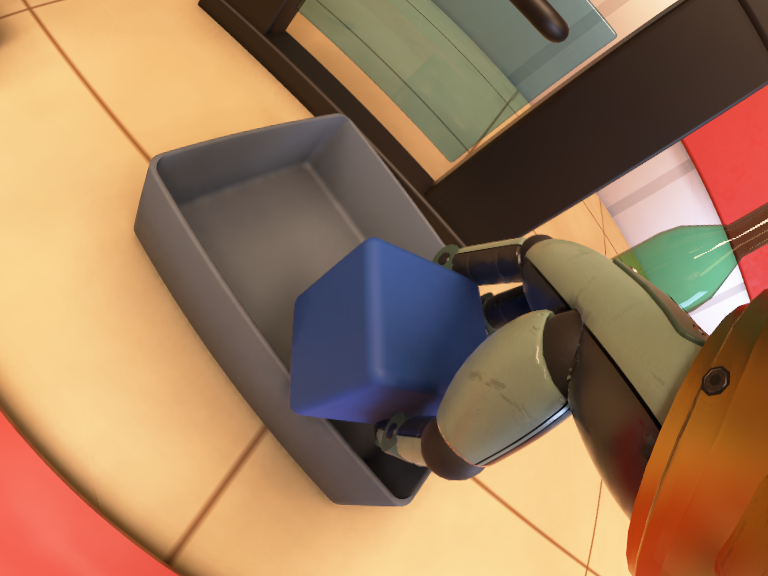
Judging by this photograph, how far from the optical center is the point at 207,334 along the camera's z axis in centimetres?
15.6

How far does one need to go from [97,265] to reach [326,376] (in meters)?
0.122

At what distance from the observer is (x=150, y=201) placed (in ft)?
0.450

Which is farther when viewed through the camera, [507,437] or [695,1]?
[695,1]

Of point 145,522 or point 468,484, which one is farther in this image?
point 468,484

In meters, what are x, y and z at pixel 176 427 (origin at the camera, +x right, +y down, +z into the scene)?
(-0.086, 0.058, 0.143)

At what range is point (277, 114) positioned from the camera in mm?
259

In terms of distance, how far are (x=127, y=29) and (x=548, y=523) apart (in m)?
0.490

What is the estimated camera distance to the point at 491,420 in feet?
0.255

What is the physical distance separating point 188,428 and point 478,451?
0.404 feet

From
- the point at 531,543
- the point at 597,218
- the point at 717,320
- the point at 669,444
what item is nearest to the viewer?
the point at 669,444

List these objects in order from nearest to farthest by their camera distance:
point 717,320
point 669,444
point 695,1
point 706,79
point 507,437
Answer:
point 669,444 < point 507,437 < point 695,1 < point 706,79 < point 717,320

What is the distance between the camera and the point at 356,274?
0.112 meters

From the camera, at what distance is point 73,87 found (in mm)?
161

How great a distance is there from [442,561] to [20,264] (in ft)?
0.864

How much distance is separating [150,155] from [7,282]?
0.337ft

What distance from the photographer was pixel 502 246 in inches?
4.90

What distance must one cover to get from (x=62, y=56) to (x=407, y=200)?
242mm

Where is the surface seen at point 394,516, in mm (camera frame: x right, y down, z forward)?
(6, 121, 188)

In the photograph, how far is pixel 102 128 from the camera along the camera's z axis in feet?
0.550

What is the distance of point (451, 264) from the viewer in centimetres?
14.1

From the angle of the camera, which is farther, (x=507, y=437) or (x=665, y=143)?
(x=665, y=143)

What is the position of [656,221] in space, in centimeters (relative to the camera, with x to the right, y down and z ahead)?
(67.9, -16.6, 82.3)
